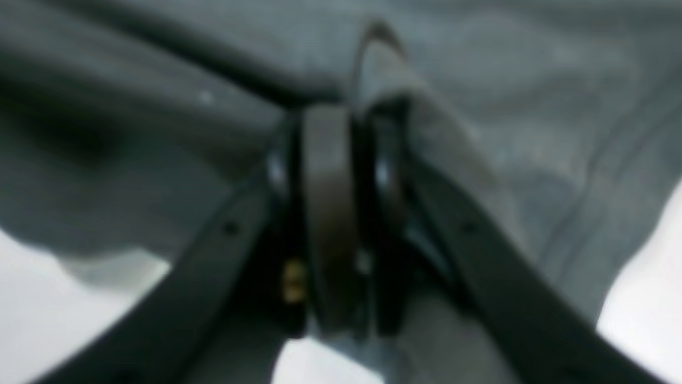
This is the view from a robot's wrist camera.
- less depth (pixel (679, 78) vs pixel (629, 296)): Pixel (679, 78).
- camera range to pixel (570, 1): 0.17 metres.
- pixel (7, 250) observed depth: 0.21 metres.
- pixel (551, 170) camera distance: 0.17 metres.
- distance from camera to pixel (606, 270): 0.18 metres.
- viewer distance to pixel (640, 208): 0.18 metres.
